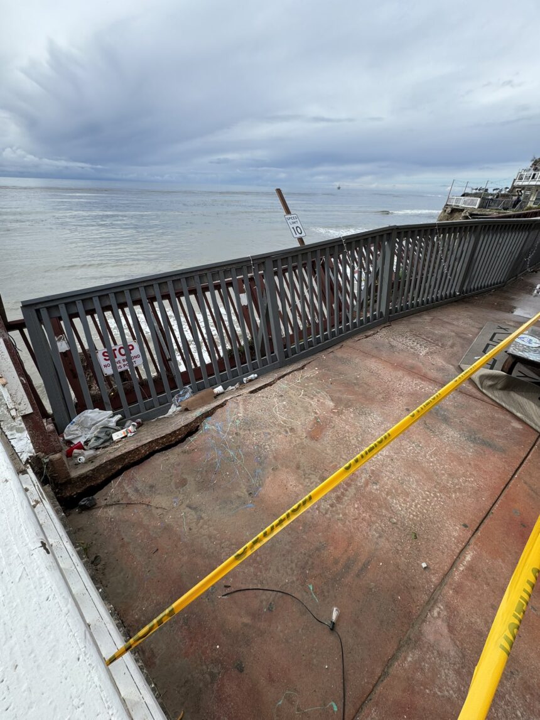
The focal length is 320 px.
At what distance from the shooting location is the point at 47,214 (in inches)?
1351

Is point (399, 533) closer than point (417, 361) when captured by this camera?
Yes

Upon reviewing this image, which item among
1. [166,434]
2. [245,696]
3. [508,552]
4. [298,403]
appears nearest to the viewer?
[245,696]

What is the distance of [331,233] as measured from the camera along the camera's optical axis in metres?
30.1

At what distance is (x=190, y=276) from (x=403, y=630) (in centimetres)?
313

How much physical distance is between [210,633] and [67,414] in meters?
2.25

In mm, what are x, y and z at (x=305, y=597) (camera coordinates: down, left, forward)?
(1270, -190, 1715)

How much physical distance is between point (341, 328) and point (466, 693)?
3738mm

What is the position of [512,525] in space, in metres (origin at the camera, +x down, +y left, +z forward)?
(1.05, -1.55, 2.05)

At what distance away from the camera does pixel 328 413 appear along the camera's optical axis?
9.99ft

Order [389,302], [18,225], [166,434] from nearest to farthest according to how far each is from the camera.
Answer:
[166,434] < [389,302] < [18,225]

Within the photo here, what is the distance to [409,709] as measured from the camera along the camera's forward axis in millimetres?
1345

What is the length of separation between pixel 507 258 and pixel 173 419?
8112 millimetres

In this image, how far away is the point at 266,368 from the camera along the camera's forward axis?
155 inches

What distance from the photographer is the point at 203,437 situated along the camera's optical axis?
2.78 m

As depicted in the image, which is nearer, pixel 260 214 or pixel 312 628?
pixel 312 628

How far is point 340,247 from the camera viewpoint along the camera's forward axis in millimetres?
4246

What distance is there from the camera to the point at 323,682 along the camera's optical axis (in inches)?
55.9

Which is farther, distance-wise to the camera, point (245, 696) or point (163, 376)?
point (163, 376)

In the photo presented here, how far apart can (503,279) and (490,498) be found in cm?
731

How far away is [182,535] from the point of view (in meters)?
2.03

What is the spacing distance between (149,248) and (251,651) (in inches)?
882

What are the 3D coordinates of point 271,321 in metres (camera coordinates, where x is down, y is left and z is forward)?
(-0.47, -0.02, 3.89)
